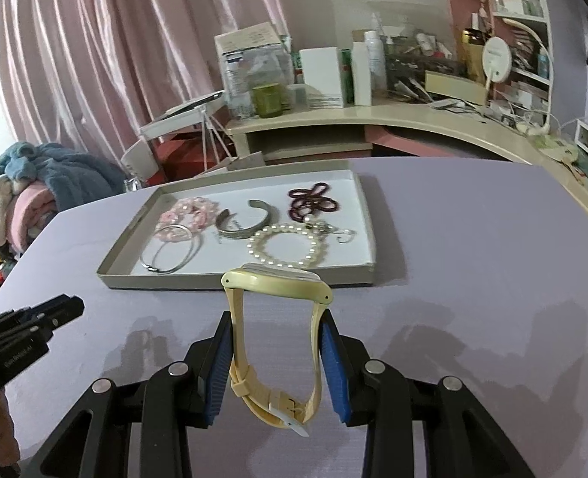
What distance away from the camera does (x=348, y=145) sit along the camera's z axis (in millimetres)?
714

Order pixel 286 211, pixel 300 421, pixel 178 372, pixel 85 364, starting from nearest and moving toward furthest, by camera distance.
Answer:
pixel 178 372 → pixel 300 421 → pixel 85 364 → pixel 286 211

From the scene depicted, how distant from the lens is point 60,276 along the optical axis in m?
0.300

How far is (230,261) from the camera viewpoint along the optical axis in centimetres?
26.6

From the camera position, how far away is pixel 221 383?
80 mm

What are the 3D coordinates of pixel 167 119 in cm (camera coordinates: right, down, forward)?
(-34.3, -33.3, 61.7)

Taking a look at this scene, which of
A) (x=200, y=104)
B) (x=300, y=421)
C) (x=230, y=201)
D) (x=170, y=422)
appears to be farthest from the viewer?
(x=200, y=104)

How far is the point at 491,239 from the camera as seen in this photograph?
232mm

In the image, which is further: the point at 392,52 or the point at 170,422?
the point at 392,52

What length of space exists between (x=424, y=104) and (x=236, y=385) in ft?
2.923

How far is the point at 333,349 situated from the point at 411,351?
11.4 centimetres

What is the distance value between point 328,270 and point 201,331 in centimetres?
11.9

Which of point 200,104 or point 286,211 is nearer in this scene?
point 286,211

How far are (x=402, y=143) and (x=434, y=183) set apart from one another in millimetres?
362

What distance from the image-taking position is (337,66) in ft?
2.044

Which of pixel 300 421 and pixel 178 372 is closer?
pixel 178 372

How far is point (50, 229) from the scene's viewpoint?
0.462 metres

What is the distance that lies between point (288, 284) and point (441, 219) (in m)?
0.243

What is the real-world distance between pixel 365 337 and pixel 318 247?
10.2 cm

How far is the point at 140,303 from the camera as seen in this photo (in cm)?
23.9

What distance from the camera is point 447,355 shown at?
0.157 meters

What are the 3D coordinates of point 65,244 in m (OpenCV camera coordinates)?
(-0.449, 0.004, 0.378)

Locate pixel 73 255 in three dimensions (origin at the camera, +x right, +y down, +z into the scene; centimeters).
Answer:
(-38.0, 2.3, 33.9)
